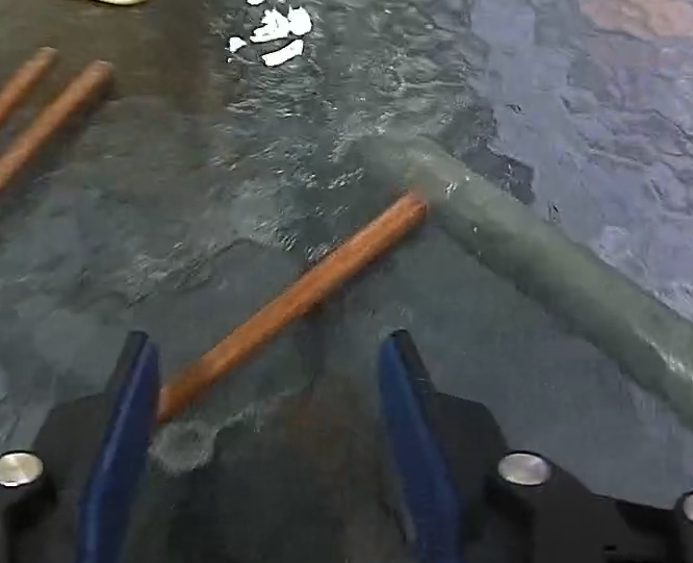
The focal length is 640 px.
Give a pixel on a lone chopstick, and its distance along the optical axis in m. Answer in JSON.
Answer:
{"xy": [310, 289], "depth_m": 0.156}

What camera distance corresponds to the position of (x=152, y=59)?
0.687 feet

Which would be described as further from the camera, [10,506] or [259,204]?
[259,204]

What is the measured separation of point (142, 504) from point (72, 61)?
6.32 inches

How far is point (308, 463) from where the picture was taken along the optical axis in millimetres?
143

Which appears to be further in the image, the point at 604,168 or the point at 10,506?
the point at 604,168

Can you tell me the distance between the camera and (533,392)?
0.151 m

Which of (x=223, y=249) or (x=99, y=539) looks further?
(x=223, y=249)

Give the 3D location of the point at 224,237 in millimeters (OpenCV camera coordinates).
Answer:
(-33, -12, 173)

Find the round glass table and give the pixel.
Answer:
(525, 10)

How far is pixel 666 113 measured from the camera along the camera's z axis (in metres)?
0.198

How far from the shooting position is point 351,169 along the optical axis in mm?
185

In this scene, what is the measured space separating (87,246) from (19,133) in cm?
5.8

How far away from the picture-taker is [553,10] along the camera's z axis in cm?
22.4

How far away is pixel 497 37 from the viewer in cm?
21.5

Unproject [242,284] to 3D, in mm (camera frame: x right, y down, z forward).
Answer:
(-27, 1, 165)

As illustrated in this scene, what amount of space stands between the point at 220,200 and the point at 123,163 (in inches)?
1.38

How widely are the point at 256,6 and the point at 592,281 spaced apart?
0.156m

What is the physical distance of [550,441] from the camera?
0.145 m
